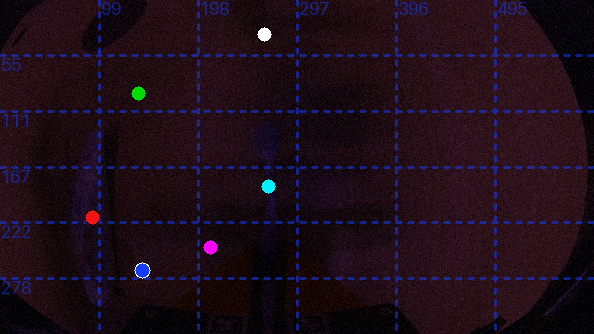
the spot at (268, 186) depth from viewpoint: 5.6in
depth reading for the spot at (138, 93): 5.9in
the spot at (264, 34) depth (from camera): 6.2in
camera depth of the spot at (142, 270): 5.5in
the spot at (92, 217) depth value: 4.7in
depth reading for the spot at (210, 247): 5.6in
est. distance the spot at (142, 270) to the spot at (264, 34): 8.7in
